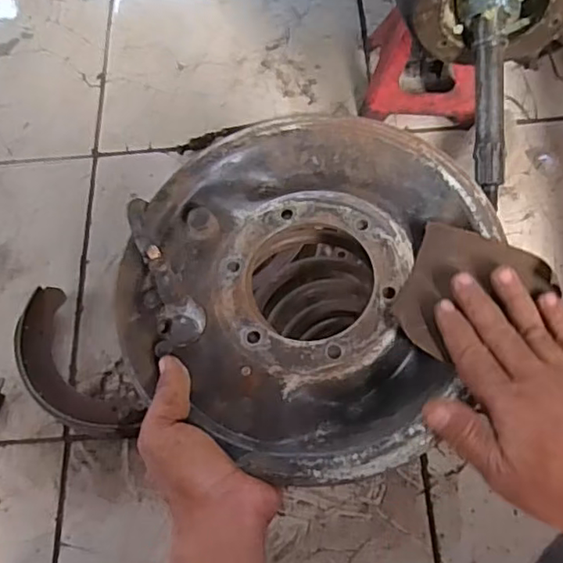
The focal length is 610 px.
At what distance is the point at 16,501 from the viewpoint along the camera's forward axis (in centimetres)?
69.1

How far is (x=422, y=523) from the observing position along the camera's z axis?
646 millimetres

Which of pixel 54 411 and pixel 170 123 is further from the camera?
pixel 170 123

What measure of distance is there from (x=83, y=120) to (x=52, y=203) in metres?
0.147

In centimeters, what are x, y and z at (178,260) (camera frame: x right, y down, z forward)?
(-7.6, -1.5, 45.7)

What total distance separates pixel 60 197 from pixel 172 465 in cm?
59.5

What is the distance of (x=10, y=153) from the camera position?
89.5 cm

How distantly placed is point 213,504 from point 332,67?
73.1 cm

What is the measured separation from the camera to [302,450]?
0.385 m

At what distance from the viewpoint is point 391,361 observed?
41.0 cm

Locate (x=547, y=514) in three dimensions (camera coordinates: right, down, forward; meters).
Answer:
(0.141, 0.123, 0.313)

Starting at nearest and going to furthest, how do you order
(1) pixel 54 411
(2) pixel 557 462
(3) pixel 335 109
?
(2) pixel 557 462, (1) pixel 54 411, (3) pixel 335 109

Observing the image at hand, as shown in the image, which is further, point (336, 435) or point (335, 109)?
point (335, 109)

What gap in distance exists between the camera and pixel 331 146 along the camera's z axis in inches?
18.79

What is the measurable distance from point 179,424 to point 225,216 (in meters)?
0.172

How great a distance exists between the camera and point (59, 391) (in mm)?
721

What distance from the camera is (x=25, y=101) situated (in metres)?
0.934

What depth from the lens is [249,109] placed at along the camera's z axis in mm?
897

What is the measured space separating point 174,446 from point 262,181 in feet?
0.738

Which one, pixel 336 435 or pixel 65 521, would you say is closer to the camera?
pixel 336 435

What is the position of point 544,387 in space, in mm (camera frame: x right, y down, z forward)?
(150, 61, 341)

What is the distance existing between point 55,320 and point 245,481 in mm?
478

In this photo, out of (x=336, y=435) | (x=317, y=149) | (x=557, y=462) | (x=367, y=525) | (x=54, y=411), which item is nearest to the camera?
(x=557, y=462)
